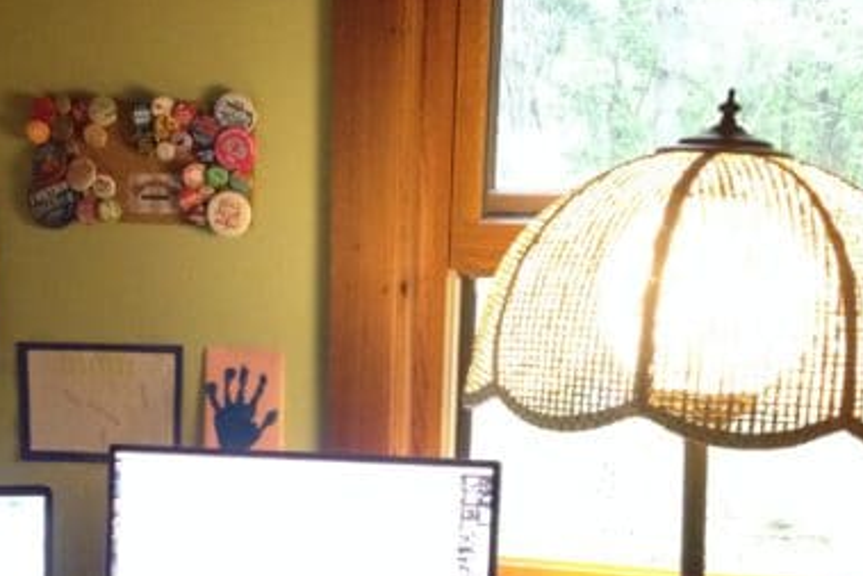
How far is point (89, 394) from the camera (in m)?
2.121
